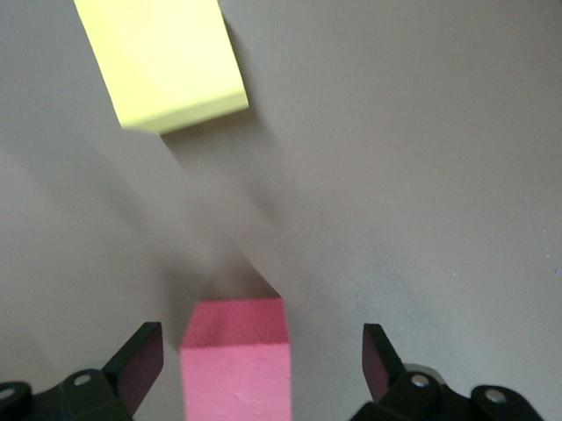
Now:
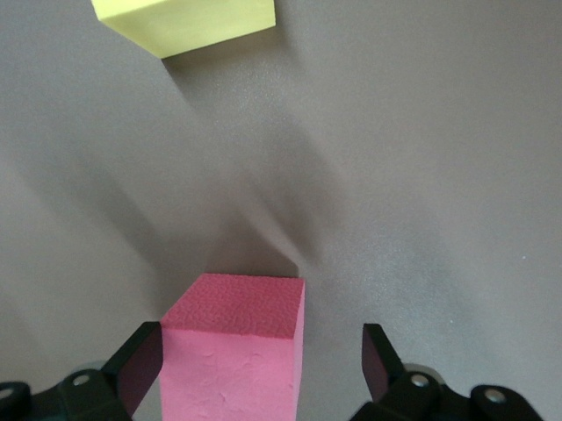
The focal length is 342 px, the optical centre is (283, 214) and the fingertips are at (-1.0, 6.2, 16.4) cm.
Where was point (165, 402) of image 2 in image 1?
[188, 407]
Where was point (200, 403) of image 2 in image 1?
[218, 404]
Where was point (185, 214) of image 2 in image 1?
[182, 254]
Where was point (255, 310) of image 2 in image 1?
[253, 326]
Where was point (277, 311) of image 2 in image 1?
[270, 325]
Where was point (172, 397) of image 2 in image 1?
[194, 403]
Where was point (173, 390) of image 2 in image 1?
[195, 397]
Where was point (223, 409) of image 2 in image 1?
[237, 406]
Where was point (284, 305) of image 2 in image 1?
[274, 320]
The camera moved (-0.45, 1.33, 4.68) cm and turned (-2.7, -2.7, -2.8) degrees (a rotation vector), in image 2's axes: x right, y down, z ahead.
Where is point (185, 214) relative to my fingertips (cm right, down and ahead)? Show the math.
Same point in image 1: (182, 254)
Lens distortion: small
Corrected for the turn = (182, 254) rotated by (2.7, 2.7, 2.8) degrees = (198, 233)
Shift in y = 233 - 214 = 19 px
Pixels from centre = 233 - 214 = 19 px
Depth = (focal length × move down - pixels from centre × move ahead) / shift = (342 × 1.33 - 19 × 4.68) / 19 = (454.86 - 88.92) / 19 = 365.94 / 19 = 19.3 cm
Right of the camera = (x - centre x) × depth / focal length = (185 - 283) × 19.3 / 342 = -5.5 cm
Down from the camera = (y - centre y) × depth / focal length = (214 - 214) × 19.3 / 342 = 0.0 cm
Offset = (right, down, depth) - fingertips = (-5.5, 0.0, 19.3) - (-1.0, 6.2, 16.4) = (-4.5, -6.2, 2.9) cm
Between the fingers? no
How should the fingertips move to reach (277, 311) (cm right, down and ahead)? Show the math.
Same point in image 1: (270, 325)
Lens distortion: small
Corrected for the turn = (270, 325) rotated by (2.7, 2.7, 2.8) degrees = (281, 307)
Shift in x = 281 - 277 = 4 px, too small to triangulate
Depth by eye ≈ 16.0 cm
Right of the camera = (x - centre x) × depth / focal length = (277 - 283) × 16.0 / 342 = -0.3 cm
Down from the camera = (y - centre y) × depth / focal length = (311 - 214) × 16.0 / 342 = 4.5 cm
Offset = (right, down, depth) - fingertips = (-0.3, 4.5, 16.0) - (-1.0, 6.2, 16.4) = (0.7, -1.7, -0.4) cm
Between the fingers? maybe
